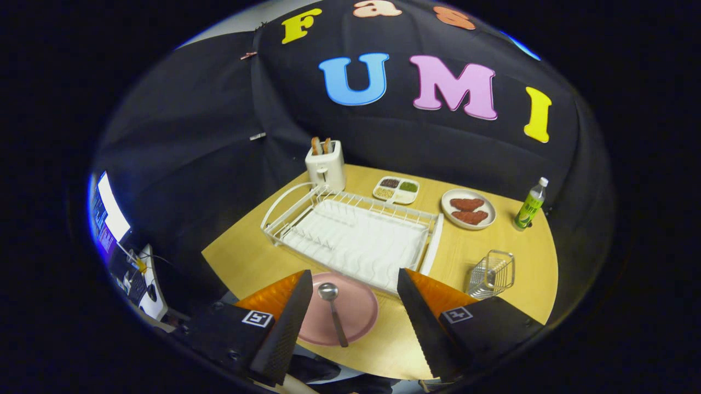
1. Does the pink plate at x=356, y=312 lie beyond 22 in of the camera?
no
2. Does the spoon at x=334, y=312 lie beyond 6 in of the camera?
yes
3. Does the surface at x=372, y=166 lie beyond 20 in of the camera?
yes
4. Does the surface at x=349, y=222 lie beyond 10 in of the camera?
yes
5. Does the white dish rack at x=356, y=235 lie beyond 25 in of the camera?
no
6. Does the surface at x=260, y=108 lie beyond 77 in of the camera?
no
